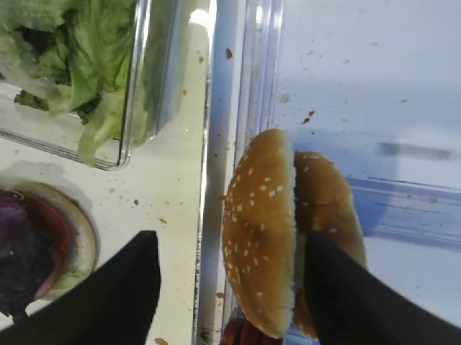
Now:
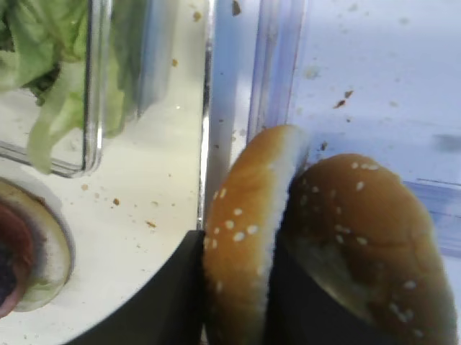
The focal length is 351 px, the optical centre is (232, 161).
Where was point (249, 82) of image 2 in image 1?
[238, 104]
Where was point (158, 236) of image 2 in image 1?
[168, 230]
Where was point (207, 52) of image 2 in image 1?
[207, 83]
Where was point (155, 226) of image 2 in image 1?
[166, 222]
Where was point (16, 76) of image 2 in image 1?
[70, 101]
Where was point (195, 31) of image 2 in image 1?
[200, 70]
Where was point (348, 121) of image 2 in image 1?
[312, 133]
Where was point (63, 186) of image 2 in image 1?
[94, 190]
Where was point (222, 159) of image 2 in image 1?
[220, 165]
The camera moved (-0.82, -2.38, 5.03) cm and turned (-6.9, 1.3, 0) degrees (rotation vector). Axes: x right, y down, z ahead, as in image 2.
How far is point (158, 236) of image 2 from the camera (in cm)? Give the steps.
Same point in image 1: (168, 230)
Lens distortion: small
Corrected for the turn = (168, 230) rotated by (6.9, -1.3, 0) degrees = (161, 187)
Disparity in y = 187 - 236 = -49 px
Pixels from centre = 187 - 161 = 26 px
Depth = (focal length * move down - pixels from centre * move ahead) / disparity = (351 * (-2.38) - 26 * 5.03) / (-49) = (-835.38 - 130.78) / (-49) = -966.16 / (-49) = 19.7 cm
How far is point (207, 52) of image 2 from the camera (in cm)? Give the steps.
Same point in image 1: (207, 83)
Lens distortion: small
Corrected for the turn = (207, 83) rotated by (6.9, -1.3, 0) degrees = (198, 37)
Disparity in y = 37 - 52 = -15 px
Pixels from centre = 37 - 161 = -124 px
Depth = (focal length * move down - pixels from centre * move ahead) / disparity = (351 * (-2.38) - (-124) * 5.03) / (-15) = (-835.38 - (-623.72)) / (-15) = -211.66 / (-15) = 14.1 cm
